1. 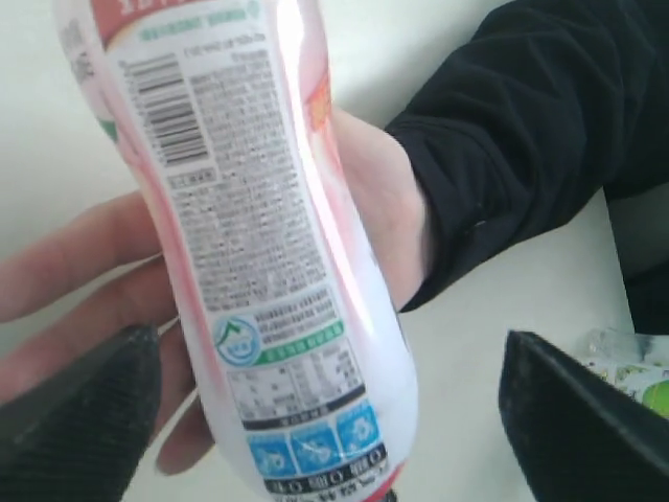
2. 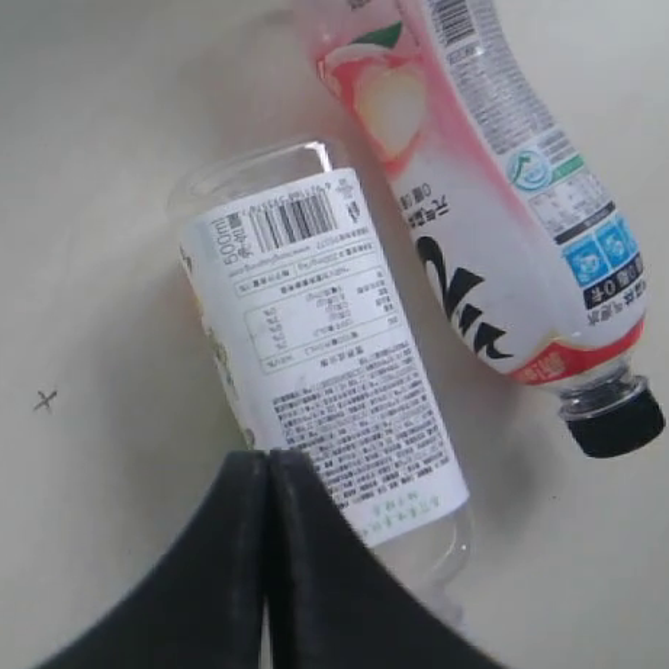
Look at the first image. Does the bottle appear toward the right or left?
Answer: left
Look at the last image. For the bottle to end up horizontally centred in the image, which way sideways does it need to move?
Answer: left
